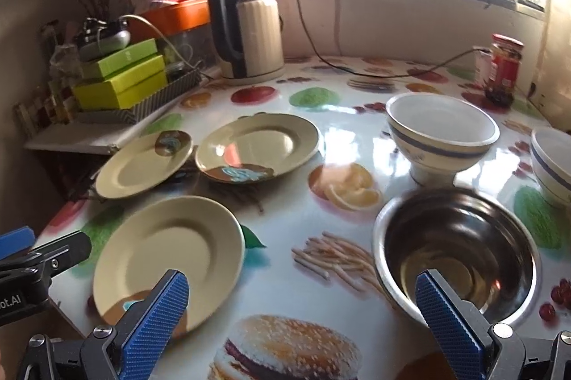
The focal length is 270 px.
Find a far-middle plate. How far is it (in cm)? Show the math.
Pixel: (256, 148)
Opposite edges: (197, 166), (318, 128)
Size in pixels = √((318 - 197)² + (166 - 128)²) = 127 px
Physical size ≈ 14.7 cm
Depth = focal length × physical size / size in pixels = 270 × 14.7 / 127 = 31.3 cm
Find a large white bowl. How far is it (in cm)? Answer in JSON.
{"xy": [443, 130], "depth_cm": 25.5}
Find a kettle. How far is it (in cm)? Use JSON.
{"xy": [251, 27], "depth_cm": 46.1}
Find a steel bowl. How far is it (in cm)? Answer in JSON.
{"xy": [456, 250], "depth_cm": 19.0}
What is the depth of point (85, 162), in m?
0.769
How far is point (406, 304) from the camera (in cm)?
13.2
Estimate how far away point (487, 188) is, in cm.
24.6
